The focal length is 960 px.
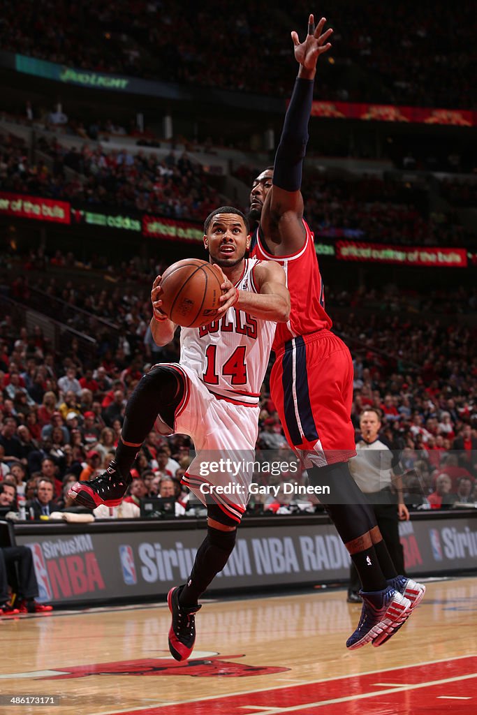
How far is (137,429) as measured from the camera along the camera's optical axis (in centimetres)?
516

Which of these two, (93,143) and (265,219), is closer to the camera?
(265,219)

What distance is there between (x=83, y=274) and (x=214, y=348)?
78.0ft

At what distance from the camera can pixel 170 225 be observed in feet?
101

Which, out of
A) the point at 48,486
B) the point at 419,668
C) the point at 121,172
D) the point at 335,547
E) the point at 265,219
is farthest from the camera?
the point at 121,172

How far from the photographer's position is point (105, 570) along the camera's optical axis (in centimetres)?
1126

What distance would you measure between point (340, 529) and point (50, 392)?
10852 mm

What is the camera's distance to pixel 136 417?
513 cm

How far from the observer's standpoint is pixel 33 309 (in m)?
23.5

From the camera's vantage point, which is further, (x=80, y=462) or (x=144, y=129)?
(x=144, y=129)

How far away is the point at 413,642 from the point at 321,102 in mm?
33052

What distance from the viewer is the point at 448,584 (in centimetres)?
1357

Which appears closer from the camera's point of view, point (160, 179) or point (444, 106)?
point (160, 179)

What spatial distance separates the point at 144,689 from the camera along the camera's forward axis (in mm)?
5777

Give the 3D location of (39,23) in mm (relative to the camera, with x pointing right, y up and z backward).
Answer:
(-6740, 11316, -32656)

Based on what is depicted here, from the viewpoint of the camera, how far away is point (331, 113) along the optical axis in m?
38.5

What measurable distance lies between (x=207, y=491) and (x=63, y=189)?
79.6 ft

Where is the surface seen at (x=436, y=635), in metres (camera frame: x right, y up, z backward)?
(1.71, -2.41, -8.37)

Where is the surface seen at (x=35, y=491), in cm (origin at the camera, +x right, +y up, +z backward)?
(-243, -161, -1159)

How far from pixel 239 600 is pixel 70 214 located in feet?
60.2

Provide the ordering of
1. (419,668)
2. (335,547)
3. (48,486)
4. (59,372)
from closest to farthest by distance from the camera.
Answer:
(419,668) < (48,486) < (335,547) < (59,372)

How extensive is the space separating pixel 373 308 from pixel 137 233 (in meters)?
9.41

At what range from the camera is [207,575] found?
5438 millimetres
